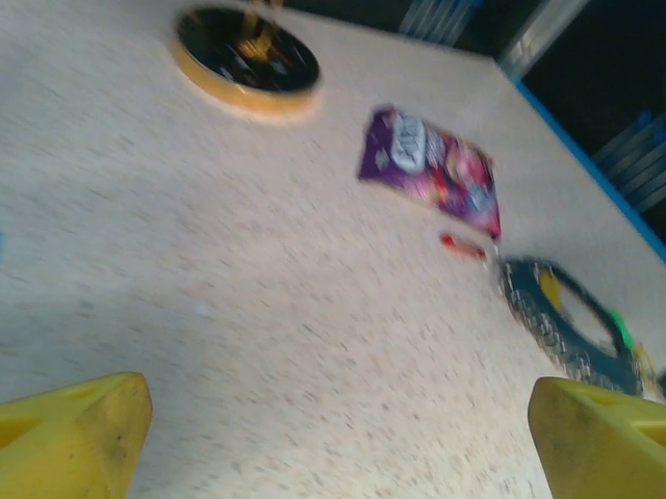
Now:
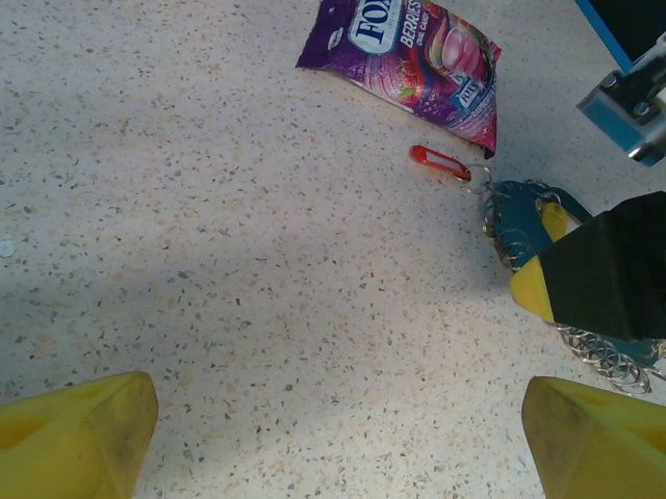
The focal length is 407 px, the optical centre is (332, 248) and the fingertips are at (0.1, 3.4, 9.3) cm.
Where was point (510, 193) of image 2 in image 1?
[515, 266]
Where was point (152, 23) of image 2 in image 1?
[258, 152]
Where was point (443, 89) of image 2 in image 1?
[459, 192]
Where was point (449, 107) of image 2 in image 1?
[464, 205]
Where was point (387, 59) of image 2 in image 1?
[420, 174]
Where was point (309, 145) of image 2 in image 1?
[373, 235]
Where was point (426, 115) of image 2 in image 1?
[449, 212]
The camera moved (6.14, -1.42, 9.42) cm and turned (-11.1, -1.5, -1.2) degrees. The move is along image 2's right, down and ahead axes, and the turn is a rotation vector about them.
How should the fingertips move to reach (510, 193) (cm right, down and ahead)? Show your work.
In image 1: (515, 266)
Lens distortion: small
With the camera's turn undone = (515, 266) rotated by (11.1, 1.5, 1.2) degrees = (530, 190)
Parallax in x = 530 − 510 = 20 px
Pixels from centre = 530 − 332 = 198 px
Depth = (focal length × move right − pixels from centre × move ahead) ÷ parallax = (407 × 6.14 − 198 × 9.42) ÷ 20 = (2498.98 − 1865.16) ÷ 20 = 633.82 ÷ 20 = 31.7 cm
Right of the camera = (x − centre x) × depth ÷ focal length = (510 − 332) × 31.7 ÷ 407 = 13.9 cm
Down from the camera = (y − centre y) × depth ÷ focal length = (193 − 248) × 31.7 ÷ 407 = -4.3 cm
From the fingertips = (right, down, depth) − fingertips = (13.9, -4.3, 31.7) − (0.1, 3.4, 9.3) = (13.8, -7.7, 22.4) cm
If I closed now, would that point be between the fingertips? no
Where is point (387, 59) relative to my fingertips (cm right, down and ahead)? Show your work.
In image 1: (420, 174)
Lens distortion: small
With the camera's turn undone = (420, 174) rotated by (11.1, 1.5, 1.2) degrees = (439, 90)
Parallax in x = 439 − 387 = 52 px
Pixels from centre = 439 − 332 = 107 px
Depth = (focal length × move right − pixels from centre × move ahead) ÷ parallax = (407 × 6.14 − 107 × 9.42) ÷ 52 = (2498.98 − 1007.94) ÷ 52 = 1491.04 ÷ 52 = 28.7 cm
Right of the camera ≈ 3.9 cm
Down from the camera ≈ -13.5 cm
From the fingertips = (right, down, depth) − fingertips = (3.9, -13.5, 28.7) − (0.1, 3.4, 9.3) = (3.8, -16.9, 19.4) cm
If I closed now, would that point be between the fingertips? no
